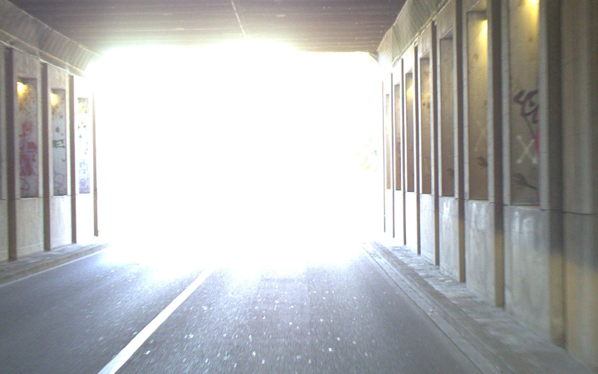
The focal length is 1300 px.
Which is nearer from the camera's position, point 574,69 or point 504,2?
point 574,69

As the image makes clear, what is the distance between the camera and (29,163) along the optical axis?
2353cm

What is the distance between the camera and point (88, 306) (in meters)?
15.4

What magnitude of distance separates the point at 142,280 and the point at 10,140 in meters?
4.45

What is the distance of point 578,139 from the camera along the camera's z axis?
996 cm

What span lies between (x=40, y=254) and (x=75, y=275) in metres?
3.80

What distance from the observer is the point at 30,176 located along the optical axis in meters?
23.7

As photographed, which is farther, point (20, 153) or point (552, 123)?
point (20, 153)

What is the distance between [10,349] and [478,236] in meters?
6.77

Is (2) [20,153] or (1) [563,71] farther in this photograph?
(2) [20,153]

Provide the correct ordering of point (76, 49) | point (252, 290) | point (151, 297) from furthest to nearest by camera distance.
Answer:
point (76, 49)
point (252, 290)
point (151, 297)

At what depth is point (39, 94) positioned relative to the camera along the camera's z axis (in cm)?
2552

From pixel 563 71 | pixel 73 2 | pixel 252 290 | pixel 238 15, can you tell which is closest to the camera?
pixel 563 71

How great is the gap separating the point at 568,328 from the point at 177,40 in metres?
19.3

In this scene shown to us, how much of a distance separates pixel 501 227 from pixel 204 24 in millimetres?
12091

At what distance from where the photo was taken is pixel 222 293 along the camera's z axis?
56.0 ft

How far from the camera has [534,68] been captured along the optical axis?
12923mm

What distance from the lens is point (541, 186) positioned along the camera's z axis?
42.5ft

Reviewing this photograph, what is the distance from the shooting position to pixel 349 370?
10162mm

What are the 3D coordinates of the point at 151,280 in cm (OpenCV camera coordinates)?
(-223, 140, 1952)

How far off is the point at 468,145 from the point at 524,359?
708 cm

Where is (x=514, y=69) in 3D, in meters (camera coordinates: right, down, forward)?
(2.23, -1.21, 13.42)

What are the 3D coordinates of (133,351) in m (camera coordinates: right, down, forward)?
(-1.43, 1.41, 11.18)
